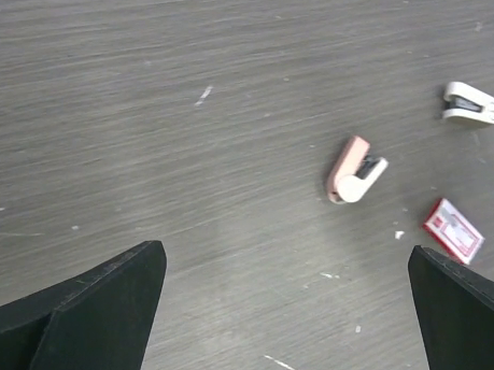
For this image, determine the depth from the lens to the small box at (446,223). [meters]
0.459 meters
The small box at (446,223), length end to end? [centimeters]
6.9 centimeters
